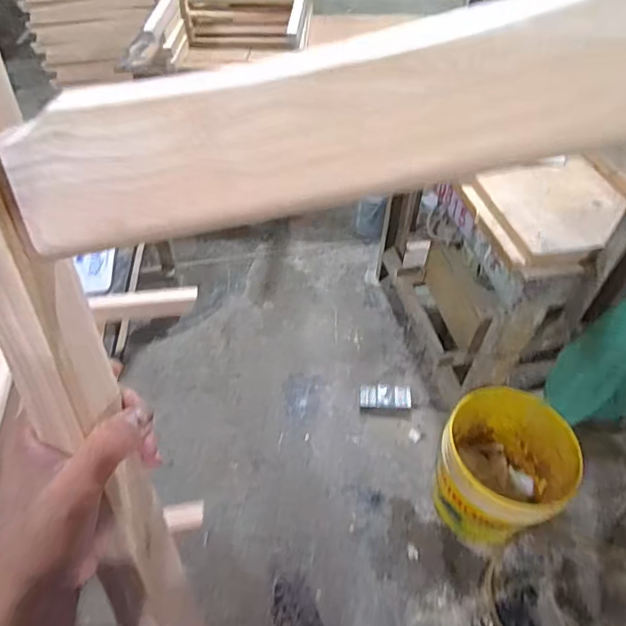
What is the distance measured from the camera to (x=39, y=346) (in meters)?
0.278

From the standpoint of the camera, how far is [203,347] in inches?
74.26

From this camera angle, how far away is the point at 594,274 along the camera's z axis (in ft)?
3.552

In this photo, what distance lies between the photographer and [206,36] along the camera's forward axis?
2.018m

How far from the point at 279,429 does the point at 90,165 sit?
5.037ft

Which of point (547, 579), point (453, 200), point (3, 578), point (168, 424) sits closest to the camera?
point (3, 578)

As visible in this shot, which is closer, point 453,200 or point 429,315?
point 453,200

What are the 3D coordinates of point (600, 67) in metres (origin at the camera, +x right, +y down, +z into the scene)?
(0.127, -0.109, 0.212)

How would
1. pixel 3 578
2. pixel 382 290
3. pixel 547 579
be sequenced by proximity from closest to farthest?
pixel 3 578
pixel 547 579
pixel 382 290

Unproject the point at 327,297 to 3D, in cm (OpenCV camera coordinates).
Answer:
(5.7, -7.3, 208.9)

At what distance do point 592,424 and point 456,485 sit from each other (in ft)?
2.127

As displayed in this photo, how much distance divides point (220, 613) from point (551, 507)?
90.5 cm

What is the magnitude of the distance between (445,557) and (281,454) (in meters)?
0.567

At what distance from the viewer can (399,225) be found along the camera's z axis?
6.487 ft

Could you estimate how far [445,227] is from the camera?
5.341ft

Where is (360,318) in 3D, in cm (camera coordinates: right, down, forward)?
(19.5, 1.5, 203.8)

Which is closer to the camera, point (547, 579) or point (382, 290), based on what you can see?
point (547, 579)

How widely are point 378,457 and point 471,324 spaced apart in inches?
21.29

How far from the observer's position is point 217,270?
214.8 centimetres

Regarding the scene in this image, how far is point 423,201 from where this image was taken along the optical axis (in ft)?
7.690

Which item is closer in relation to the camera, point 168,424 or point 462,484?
point 462,484

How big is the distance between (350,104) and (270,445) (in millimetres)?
1542

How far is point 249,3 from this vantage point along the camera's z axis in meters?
1.997
